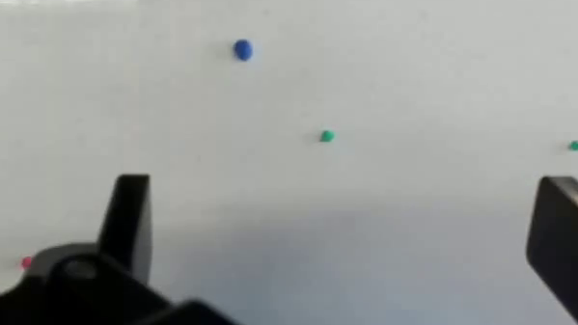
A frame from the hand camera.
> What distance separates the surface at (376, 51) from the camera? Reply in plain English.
The picture puts the surface at (376, 51) at a depth of 0.248 meters.
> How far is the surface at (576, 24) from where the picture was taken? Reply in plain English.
The camera's distance to the surface at (576, 24) comes out to 0.251 meters.
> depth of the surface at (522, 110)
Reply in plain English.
The camera sees the surface at (522, 110) at a depth of 0.261 meters.
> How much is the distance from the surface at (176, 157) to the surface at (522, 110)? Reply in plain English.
In the real scene, the surface at (176, 157) and the surface at (522, 110) are separated by 0.124 meters, point to point.
